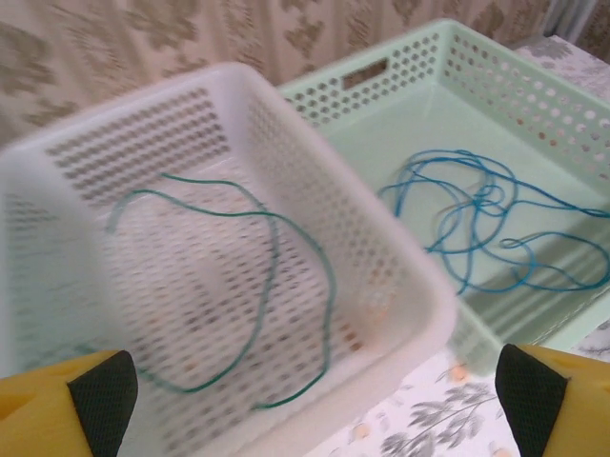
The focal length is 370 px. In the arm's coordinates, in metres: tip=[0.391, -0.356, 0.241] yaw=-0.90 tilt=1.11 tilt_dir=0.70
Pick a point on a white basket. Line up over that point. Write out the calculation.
White basket: at (168, 290)
Going straight down, the gripper lands at: (328, 436)
Error right in the picture ≈ -0.150 m
Error up in the picture ≈ 0.139 m
Picture right, in the arm's axes = (cos(yaw), sin(yaw)) = (cos(-0.90), sin(-0.90)) = (0.622, -0.783)
Picture up, in the arm's axes = (-sin(yaw), cos(yaw)) = (0.783, 0.622)
Move = error right · picture right + error up · picture up = -0.150 · (0.622, -0.783) + 0.139 · (0.783, 0.622) = (0.016, 0.204) m
Target = tip + move = (0.391, -0.356) + (0.016, 0.204) = (0.407, -0.152) m
Distance to move = √(0.016² + 0.204²) = 0.205 m
Lined up already (within 0.02 m)? 0.205 ≥ 0.02, so no
